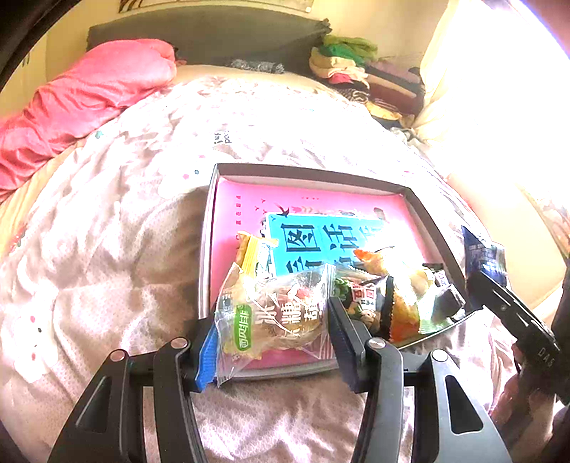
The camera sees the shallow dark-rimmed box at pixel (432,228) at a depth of 26.9 centimeters.
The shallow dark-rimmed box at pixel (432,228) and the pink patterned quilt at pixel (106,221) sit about 42.0 centimeters from each other.
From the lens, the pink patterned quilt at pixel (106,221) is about 18.0 centimeters away.
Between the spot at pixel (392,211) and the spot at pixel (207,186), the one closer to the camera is the spot at pixel (207,186).
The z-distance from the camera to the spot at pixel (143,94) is 47.5 centimeters.
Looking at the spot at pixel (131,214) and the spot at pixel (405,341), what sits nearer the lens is the spot at pixel (405,341).
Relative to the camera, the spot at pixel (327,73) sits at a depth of 123.0 centimeters.
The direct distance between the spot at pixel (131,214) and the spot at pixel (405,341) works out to 29.3 centimeters.
